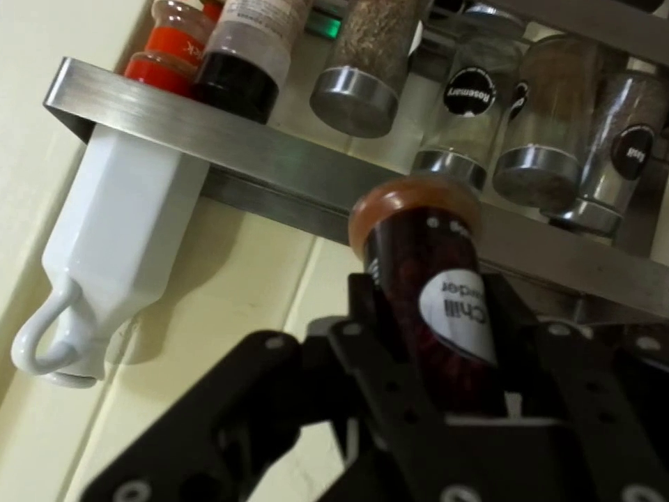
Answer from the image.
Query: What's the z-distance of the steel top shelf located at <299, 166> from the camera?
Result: 9.2 inches
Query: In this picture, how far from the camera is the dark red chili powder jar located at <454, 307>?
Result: 5.5 inches
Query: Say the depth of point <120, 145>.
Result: 9.9 inches
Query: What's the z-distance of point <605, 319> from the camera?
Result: 11.8 inches
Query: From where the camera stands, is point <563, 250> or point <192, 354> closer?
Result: point <563, 250>
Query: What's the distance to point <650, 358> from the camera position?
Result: 4.5 inches
